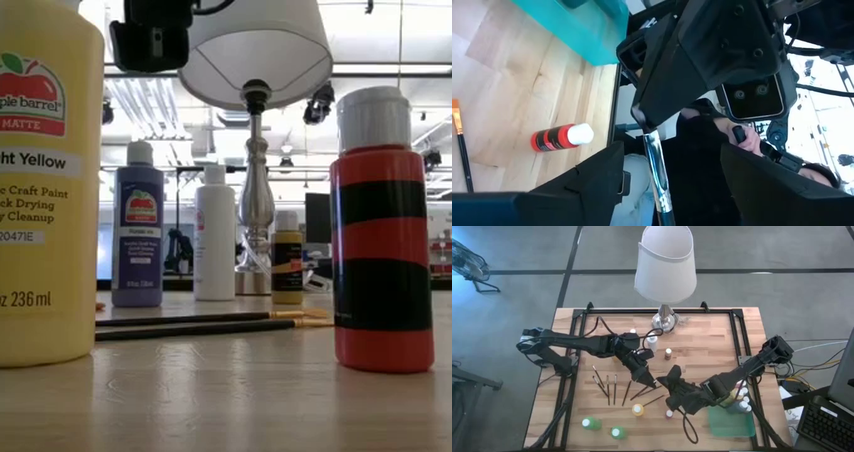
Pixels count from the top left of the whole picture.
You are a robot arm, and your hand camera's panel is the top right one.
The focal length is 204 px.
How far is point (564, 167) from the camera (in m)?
0.347
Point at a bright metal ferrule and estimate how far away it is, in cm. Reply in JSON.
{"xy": [656, 169], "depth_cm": 10.0}
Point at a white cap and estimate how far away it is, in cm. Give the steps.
Location: (581, 134)
Edges: (567, 136), (592, 131)
Apparent size = sqrt((592 - 567)^2 + (136 - 131)^2) = 25 px
True size ≈ 3.2 cm
Depth = focal length * true size / apparent size = 204 * 3.2 / 25 = 26.1 cm
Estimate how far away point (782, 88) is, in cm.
14.2
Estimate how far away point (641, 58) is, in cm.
19.0
